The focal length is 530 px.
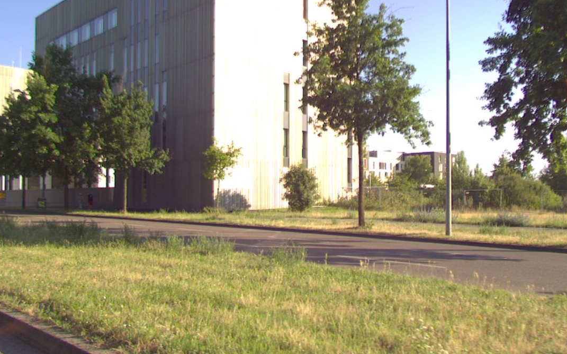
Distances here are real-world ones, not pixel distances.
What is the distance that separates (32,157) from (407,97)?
32596mm

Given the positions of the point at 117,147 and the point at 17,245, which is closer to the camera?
the point at 17,245

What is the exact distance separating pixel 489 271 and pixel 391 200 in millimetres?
38128

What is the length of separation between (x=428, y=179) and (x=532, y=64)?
42.4 meters

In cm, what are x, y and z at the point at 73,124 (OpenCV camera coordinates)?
(-1605, -390, 4168)

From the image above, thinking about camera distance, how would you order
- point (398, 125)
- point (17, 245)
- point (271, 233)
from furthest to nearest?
point (271, 233), point (398, 125), point (17, 245)

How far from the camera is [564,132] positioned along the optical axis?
17.2 m

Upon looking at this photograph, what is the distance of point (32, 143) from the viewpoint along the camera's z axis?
4210 cm

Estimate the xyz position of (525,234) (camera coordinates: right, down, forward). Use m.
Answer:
(9.42, 2.19, 19.98)

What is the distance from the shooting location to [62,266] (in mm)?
9407

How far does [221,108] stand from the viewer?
4170 cm

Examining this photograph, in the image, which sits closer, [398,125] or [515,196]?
[398,125]

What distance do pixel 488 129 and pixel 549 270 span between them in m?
8.89

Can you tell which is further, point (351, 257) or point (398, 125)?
point (398, 125)

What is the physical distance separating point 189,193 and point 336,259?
31.7m

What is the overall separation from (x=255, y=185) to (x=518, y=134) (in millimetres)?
27921

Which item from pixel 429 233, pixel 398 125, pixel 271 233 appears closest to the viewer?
pixel 398 125

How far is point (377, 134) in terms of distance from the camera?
2326cm

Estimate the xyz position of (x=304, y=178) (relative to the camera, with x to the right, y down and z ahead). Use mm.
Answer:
(1694, 132, 40735)

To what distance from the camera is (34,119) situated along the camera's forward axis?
40.9 m

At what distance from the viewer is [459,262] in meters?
12.7

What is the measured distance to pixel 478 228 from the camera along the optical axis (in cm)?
2448

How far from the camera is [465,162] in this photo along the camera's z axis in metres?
58.3
